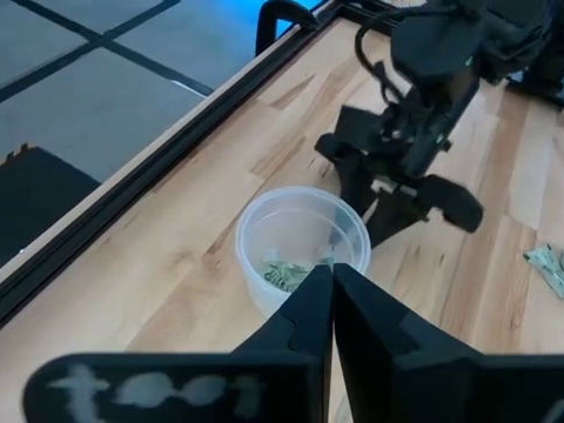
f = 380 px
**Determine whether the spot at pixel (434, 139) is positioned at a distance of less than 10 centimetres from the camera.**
no

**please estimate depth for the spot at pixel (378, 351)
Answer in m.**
0.064 metres or so.

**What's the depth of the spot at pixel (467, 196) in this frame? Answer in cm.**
30.0 centimetres.

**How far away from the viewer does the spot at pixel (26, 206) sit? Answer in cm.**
Somewhere near 141.8 centimetres.

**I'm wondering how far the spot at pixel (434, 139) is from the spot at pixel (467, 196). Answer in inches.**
approx 2.4 inches

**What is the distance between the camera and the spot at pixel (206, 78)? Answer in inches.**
Looks like 78.1 inches.

